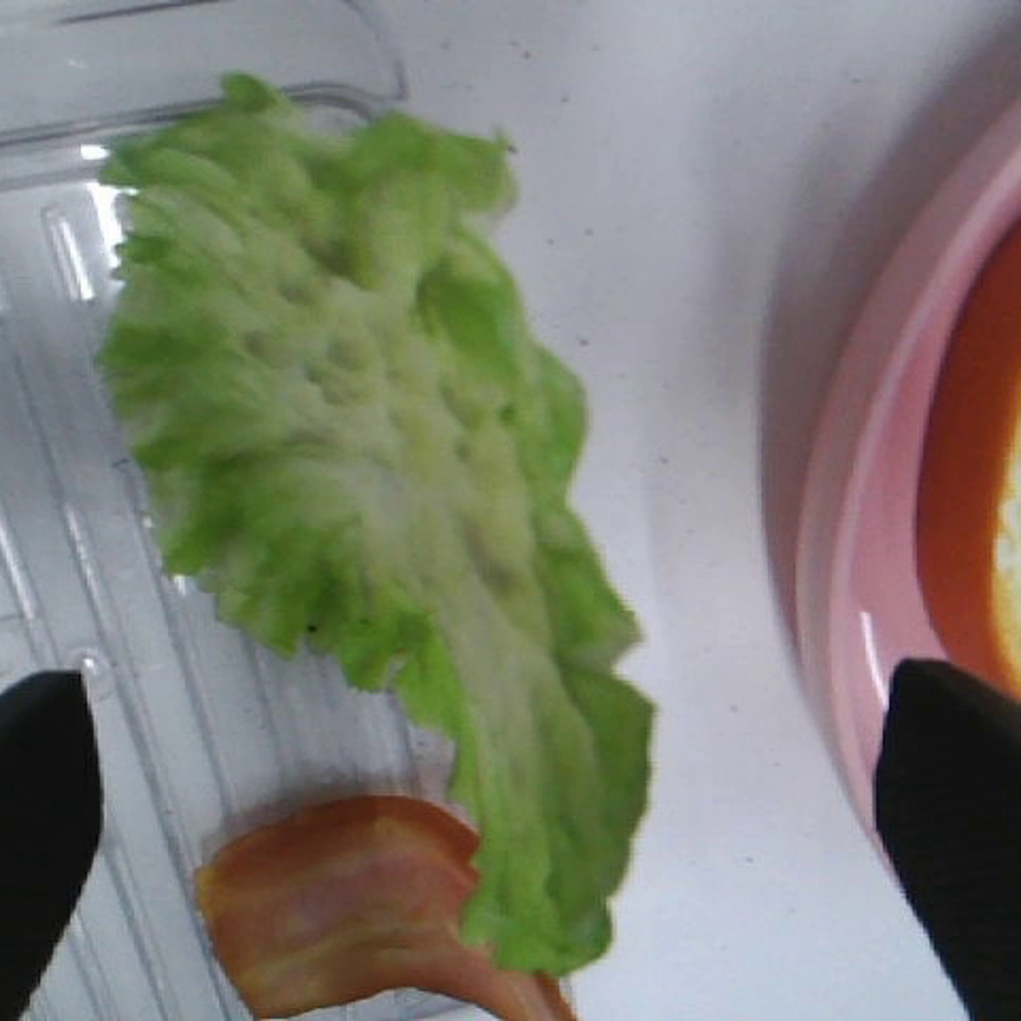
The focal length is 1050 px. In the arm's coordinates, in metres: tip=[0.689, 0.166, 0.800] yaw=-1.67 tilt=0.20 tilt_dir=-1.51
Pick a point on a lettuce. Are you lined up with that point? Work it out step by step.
Lettuce: at (375, 551)
Going straight down, the gripper lands at: (486, 739)
Gap right in the picture ≈ -0.007 m
Gap up in the picture ≈ 0.003 m
Picture right, in the arm's axes = (cos(yaw), sin(yaw)) = (cos(-1.67), sin(-1.67)) = (-0.099, -0.995)
Picture up, in the arm's axes = (-sin(yaw), cos(yaw)) = (0.995, -0.099)
Move = gap right × picture right + gap up × picture up = -0.007 × (-0.099, -0.995) + 0.003 × (0.995, -0.099) = (0.004, 0.007) m
Goal = tip + move = (0.689, 0.166) + (0.004, 0.007) = (0.693, 0.173) m
Distance to move = √(0.004² + 0.007²) = 0.008 m
Lined up (within 0.02 m)? 0.008 < 0.02, so yes
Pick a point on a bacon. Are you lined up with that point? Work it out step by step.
Bacon: at (354, 926)
Going straight down, the gripper lands at: (486, 739)
Gap right in the picture ≈ -0.011 m
Gap up in the picture ≈ -0.079 m
Picture right, in the arm's axes = (cos(yaw), sin(yaw)) = (cos(-1.67), sin(-1.67)) = (-0.099, -0.995)
Picture up, in the arm's axes = (-sin(yaw), cos(yaw)) = (0.995, -0.099)
Move = gap right × picture right + gap up × picture up = -0.011 × (-0.099, -0.995) + (-0.079) × (0.995, -0.099) = (-0.078, 0.019) m
Goal = tip + move = (0.689, 0.166) + (-0.078, 0.019) = (0.611, 0.185) m
Distance to move = √((-0.078)² + 0.019²) = 0.080 m
Lined up (within 0.02 m)? 0.080 ≥ 0.02, so no
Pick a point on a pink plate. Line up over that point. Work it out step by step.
Pink plate: at (856, 617)
Going straight down, the gripper lands at: (486, 739)
Gap right in the picture ≈ 0.079 m
Gap up in the picture ≈ -0.016 m, ignoring height (the point only appears above the landing spot because of the viewpoint)
Picture right, in the arm's axes = (cos(yaw), sin(yaw)) = (cos(-1.67), sin(-1.67)) = (-0.099, -0.995)
Picture up, in the arm's axes = (-sin(yaw), cos(yaw)) = (0.995, -0.099)
Move = gap right × picture right + gap up × picture up = 0.079 × (-0.099, -0.995) + (-0.016) × (0.995, -0.099) = (-0.024, -0.077) m
Goal = tip + move = (0.689, 0.166) + (-0.024, -0.077) = (0.665, 0.089) m
Distance to move = √((-0.024)² + (-0.077)²) = 0.081 m
Lined up before the move (within 0.02 m)? 0.081 ≥ 0.02, so no
